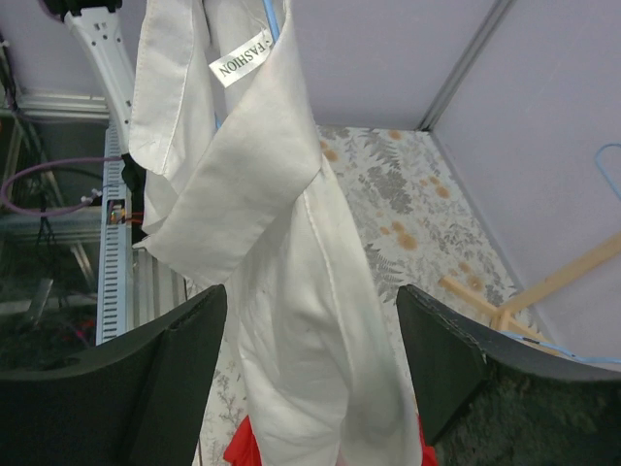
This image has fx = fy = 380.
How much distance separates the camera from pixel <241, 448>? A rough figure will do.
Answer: 51 centimeters
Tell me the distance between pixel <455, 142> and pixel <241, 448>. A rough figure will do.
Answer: 91 centimeters
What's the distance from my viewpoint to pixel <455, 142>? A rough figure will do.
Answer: 105 centimeters
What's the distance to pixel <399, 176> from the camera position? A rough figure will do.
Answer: 96 centimeters
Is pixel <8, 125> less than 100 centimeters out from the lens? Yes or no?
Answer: yes
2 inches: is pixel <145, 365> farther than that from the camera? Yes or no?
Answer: yes
